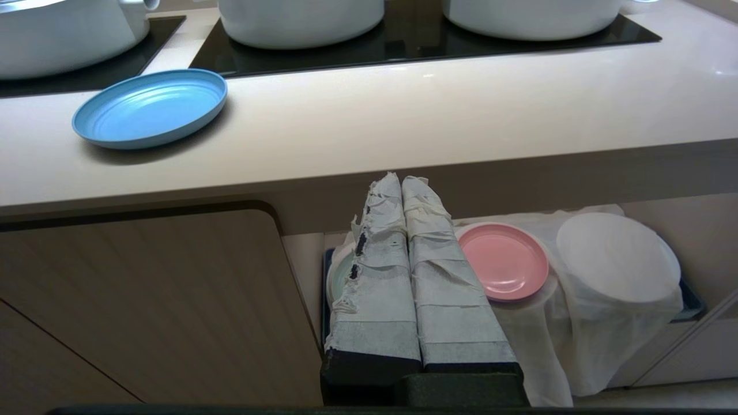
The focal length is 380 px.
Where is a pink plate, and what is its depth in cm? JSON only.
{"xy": [503, 261], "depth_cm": 80.7}
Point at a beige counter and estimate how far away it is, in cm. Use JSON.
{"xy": [404, 127], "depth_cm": 46.8}
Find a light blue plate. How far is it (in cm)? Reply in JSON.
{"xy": [150, 108], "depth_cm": 53.2}
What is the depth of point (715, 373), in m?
1.03
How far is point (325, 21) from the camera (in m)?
0.62
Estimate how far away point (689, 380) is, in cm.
104.9
